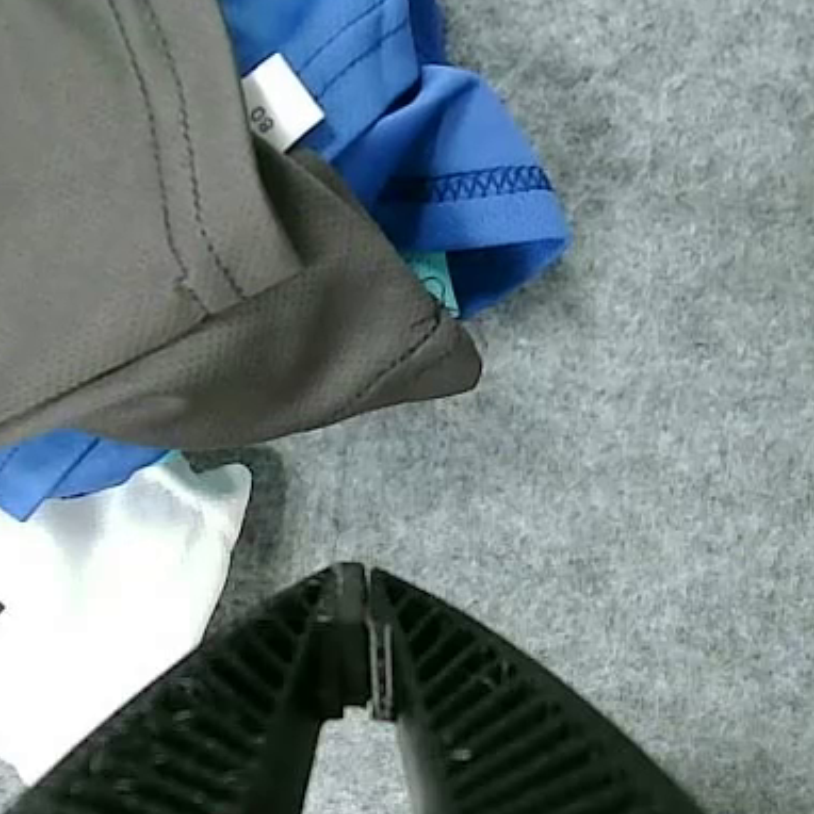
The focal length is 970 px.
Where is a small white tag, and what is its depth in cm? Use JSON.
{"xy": [284, 114], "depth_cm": 17.0}
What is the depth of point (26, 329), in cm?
16.8
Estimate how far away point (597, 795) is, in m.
0.087
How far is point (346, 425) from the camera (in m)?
0.256
